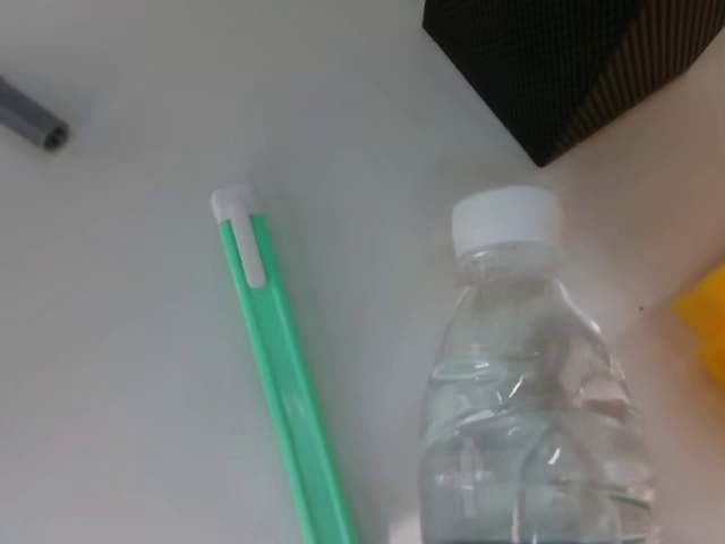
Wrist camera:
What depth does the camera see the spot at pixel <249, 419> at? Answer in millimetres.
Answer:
213 mm
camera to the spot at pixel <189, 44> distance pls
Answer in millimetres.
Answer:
248 mm
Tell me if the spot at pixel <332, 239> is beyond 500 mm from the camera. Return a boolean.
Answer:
false
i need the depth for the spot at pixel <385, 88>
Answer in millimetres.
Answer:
246 mm
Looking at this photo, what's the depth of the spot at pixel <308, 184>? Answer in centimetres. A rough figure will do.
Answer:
23 cm
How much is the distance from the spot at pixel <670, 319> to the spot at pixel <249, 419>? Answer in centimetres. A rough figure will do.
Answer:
14 cm
